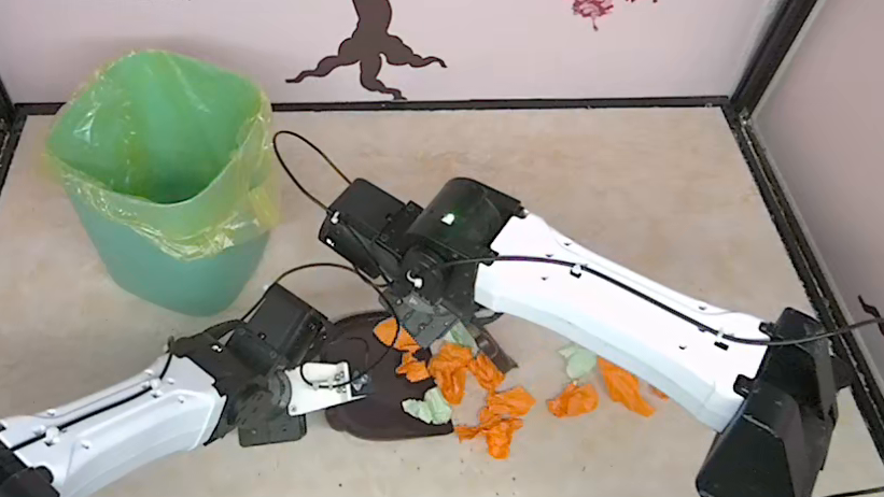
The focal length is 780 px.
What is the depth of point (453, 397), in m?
0.918
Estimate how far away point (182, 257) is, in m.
0.837
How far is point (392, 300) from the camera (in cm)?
72.4
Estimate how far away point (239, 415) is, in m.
0.635
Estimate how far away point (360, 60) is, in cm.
122.0
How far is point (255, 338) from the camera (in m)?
0.700
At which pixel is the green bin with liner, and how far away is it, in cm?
(166, 162), 107.5 cm
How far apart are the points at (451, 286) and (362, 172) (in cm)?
58.8
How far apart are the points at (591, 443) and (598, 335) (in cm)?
44.8
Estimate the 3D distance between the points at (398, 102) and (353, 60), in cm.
10.5
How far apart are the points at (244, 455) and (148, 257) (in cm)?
25.5
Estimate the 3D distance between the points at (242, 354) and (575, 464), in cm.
43.2
